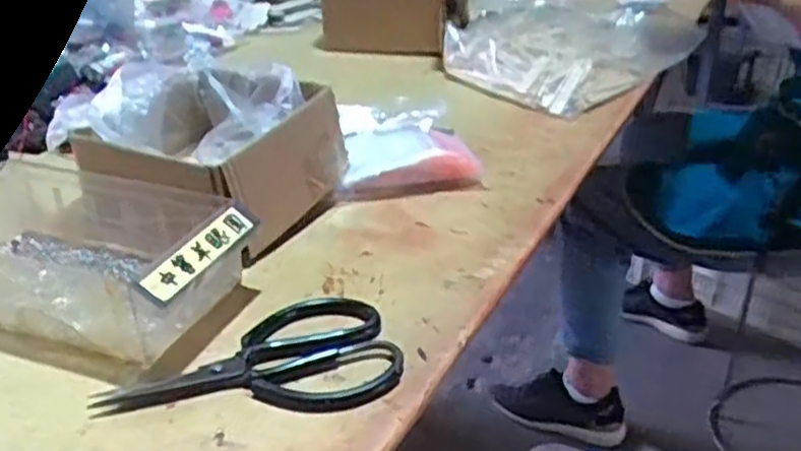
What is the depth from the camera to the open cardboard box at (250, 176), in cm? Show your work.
Edge pixels: (73, 154), (346, 154)
Actual size across the line of sight ≈ 23.9 cm
Apparent size = 346 − 73 = 273 px
Focal length ≈ 740 px
Depth = focal length × actual size ÷ apparent size = 740 × 23.9 ÷ 273 = 64.8 cm
